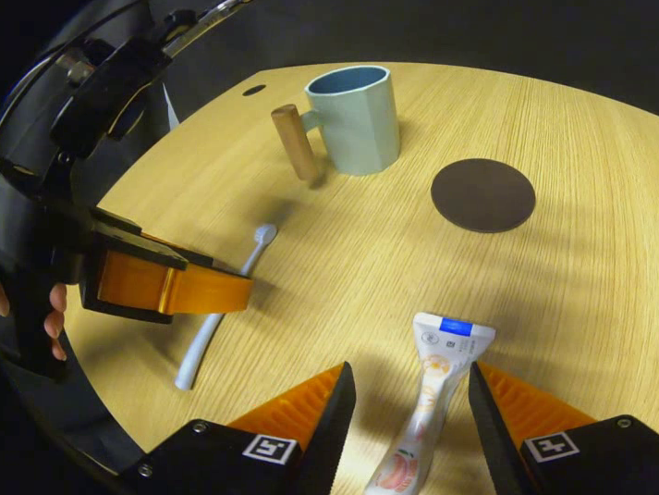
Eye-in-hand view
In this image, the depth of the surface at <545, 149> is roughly 23.6 centimetres.
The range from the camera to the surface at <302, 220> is 27.0 centimetres.
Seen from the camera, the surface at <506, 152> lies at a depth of 24.8 centimetres.
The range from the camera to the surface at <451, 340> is 15.0 centimetres.
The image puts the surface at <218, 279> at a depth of 19.3 centimetres.
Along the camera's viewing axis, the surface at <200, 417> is 19.0 centimetres out.
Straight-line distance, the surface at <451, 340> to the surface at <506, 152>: 22.7 centimetres.
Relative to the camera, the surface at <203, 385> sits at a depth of 20.7 centimetres.
